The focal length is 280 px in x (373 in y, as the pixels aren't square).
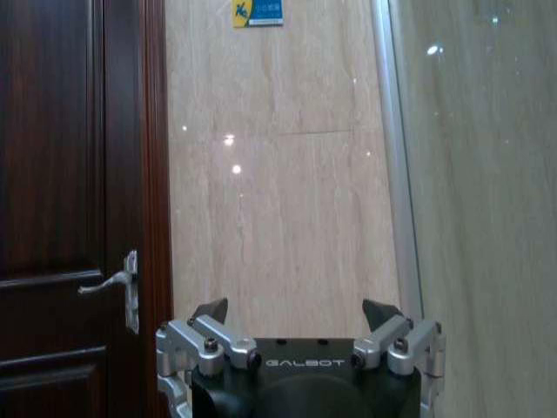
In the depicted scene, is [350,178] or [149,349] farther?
[350,178]

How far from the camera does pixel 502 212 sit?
2.080 feet

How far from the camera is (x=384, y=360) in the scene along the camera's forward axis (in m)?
0.13

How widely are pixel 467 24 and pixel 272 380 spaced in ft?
2.60

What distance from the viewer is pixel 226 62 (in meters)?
0.64

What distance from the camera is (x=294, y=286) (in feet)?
1.96

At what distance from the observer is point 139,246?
0.58 m

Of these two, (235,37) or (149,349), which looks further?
(235,37)

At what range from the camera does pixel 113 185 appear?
682mm

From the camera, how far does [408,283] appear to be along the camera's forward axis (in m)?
0.58

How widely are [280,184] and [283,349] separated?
49.3cm

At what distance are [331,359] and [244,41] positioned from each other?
0.64 metres

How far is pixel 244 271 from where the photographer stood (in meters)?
0.59

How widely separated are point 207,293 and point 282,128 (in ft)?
1.04

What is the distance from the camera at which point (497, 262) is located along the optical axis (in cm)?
62.1

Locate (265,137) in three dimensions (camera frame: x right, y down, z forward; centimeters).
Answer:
(-3.5, -13.0, 63.1)

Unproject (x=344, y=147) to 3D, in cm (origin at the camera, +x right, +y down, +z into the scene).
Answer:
(14.5, -11.5, 64.0)

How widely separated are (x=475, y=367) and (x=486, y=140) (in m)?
0.38

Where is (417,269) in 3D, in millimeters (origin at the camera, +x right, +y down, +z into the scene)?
(289, 87, 590)

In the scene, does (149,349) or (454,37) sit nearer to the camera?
(149,349)

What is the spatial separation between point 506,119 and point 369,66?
333 millimetres
